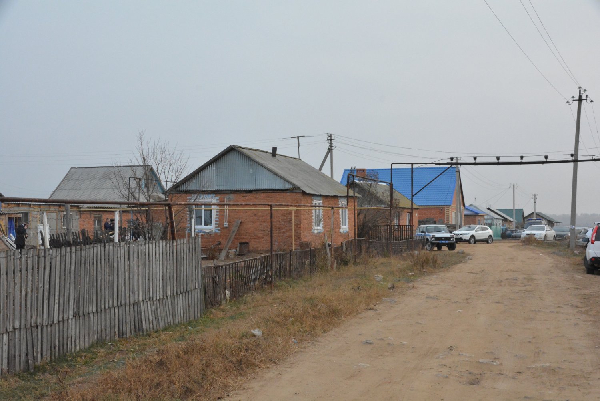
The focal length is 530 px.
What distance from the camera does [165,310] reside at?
10094 millimetres

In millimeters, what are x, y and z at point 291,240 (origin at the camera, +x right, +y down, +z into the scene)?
(-391, 1889, 25500)

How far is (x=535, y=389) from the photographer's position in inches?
242

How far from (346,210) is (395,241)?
15.3 feet

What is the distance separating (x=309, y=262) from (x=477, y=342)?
9.39m

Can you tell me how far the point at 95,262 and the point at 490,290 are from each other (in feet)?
34.6

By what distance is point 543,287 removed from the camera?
49.8ft

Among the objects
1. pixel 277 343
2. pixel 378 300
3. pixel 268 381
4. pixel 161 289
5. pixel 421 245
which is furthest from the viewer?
pixel 421 245

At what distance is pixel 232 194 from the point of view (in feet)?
87.4

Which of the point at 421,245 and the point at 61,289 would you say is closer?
the point at 61,289

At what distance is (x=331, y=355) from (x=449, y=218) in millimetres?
49786

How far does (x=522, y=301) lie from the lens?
12633 mm

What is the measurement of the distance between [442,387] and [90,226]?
3009 centimetres

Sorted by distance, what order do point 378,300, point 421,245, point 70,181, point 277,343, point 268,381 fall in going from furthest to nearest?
point 70,181
point 421,245
point 378,300
point 277,343
point 268,381

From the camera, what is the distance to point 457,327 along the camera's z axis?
967 centimetres

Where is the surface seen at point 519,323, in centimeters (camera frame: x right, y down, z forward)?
(415, 231, 1009)

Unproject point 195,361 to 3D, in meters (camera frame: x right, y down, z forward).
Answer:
(-1.37, 2.10, 6.98)

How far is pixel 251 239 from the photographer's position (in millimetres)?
25781

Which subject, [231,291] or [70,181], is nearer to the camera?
[231,291]

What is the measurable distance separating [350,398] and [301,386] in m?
0.74

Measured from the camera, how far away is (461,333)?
30.1 ft

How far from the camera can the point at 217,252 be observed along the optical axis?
25.6 m
